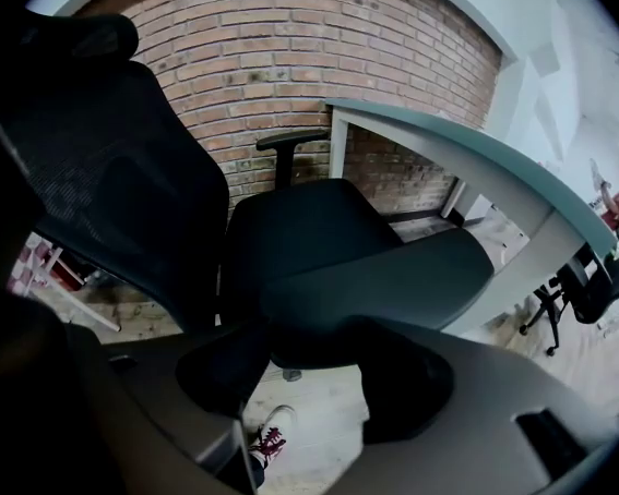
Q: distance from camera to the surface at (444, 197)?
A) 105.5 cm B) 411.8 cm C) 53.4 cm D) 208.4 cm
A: A
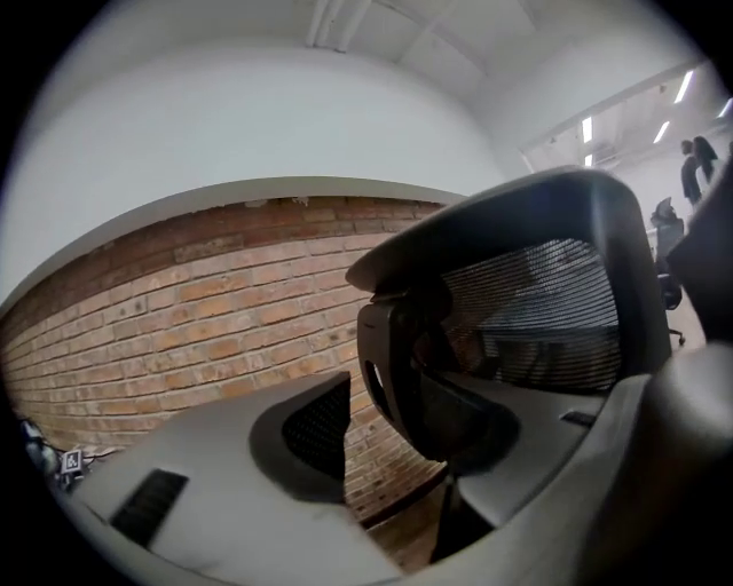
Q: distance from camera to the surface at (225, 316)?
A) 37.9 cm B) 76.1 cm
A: A
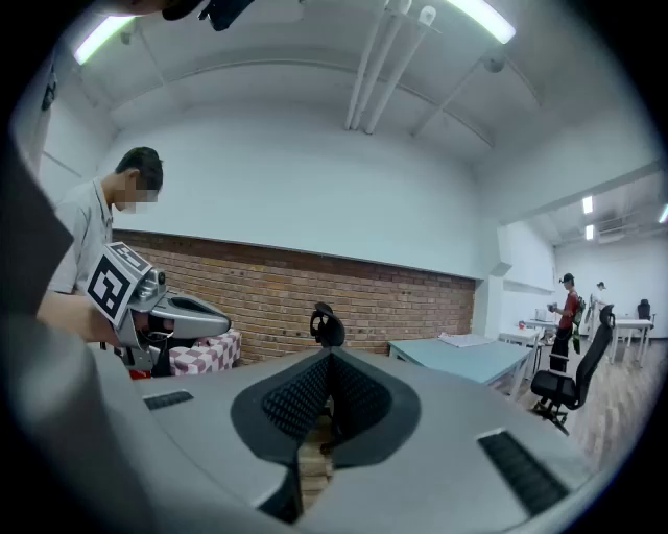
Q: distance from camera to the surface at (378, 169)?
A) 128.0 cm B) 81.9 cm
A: A
